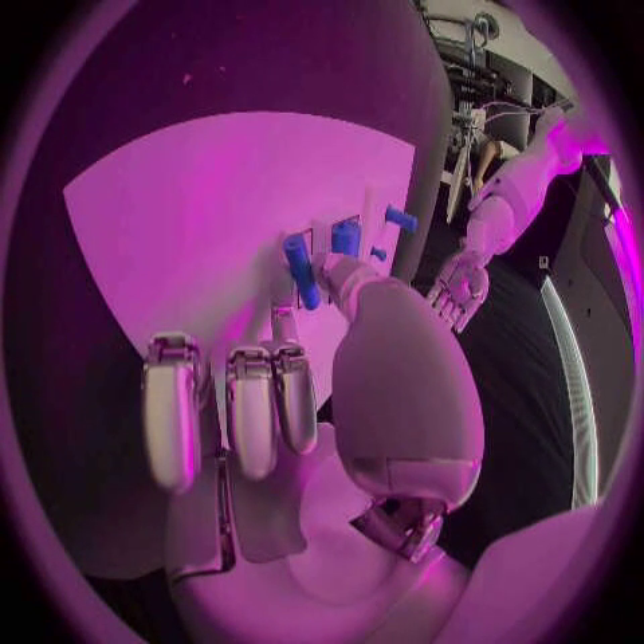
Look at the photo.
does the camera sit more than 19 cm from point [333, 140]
no
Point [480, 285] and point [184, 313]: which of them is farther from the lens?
point [480, 285]
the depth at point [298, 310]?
roughly 18.2 cm
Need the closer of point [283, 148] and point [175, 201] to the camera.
point [175, 201]
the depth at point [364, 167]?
roughly 16.5 cm
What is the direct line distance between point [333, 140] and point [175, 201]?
roughly 12.5 cm
